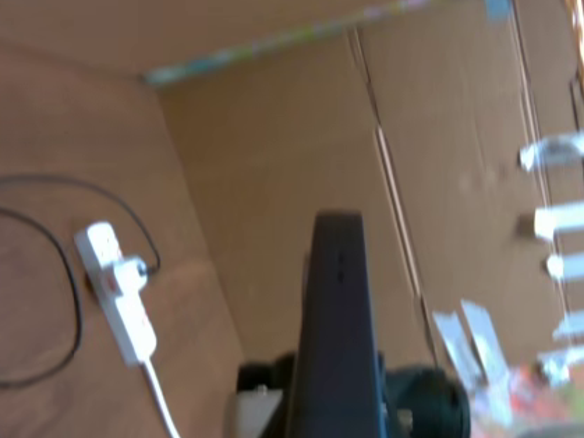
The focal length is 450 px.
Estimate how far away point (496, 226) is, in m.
0.963
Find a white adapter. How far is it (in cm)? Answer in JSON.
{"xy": [116, 272], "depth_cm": 61.1}
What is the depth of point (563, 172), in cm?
92.7
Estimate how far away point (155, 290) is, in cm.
78.0
